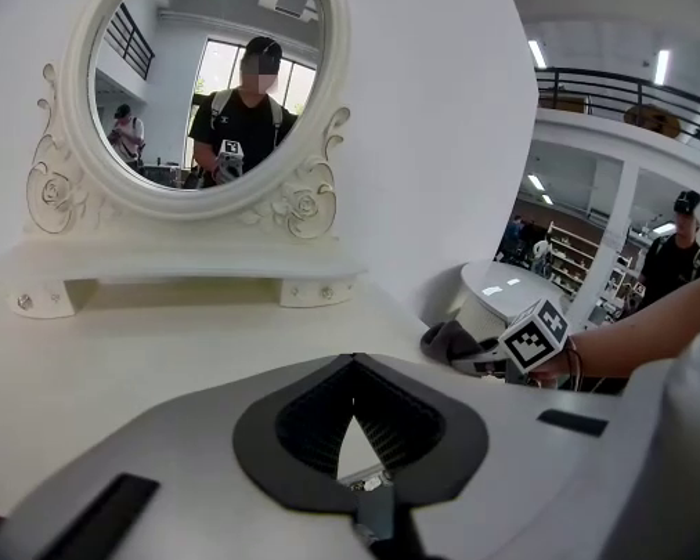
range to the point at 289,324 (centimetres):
37.5
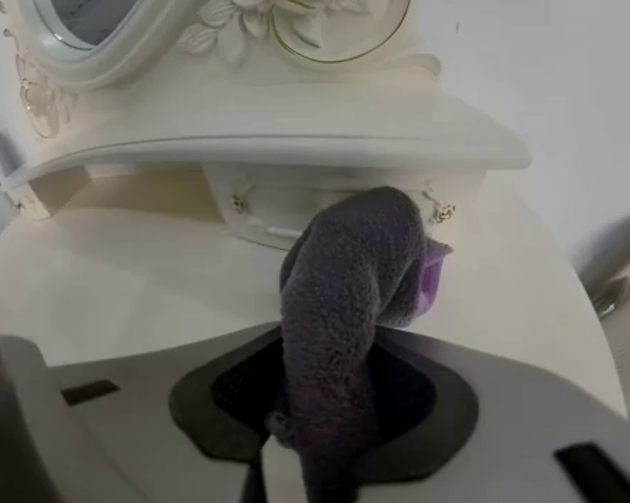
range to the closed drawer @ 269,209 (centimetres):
12.5
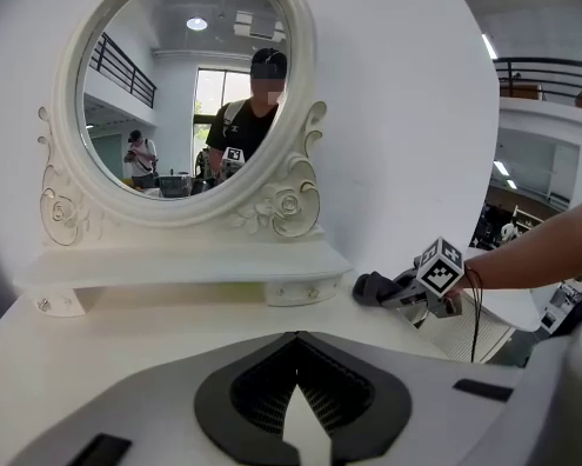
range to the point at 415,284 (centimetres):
32.5
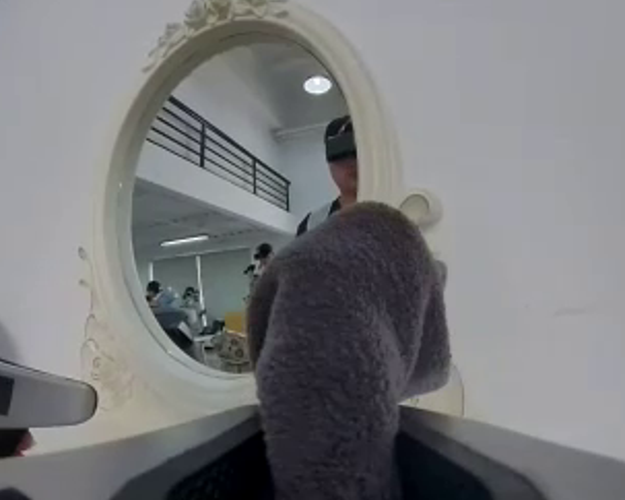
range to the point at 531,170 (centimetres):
32.2
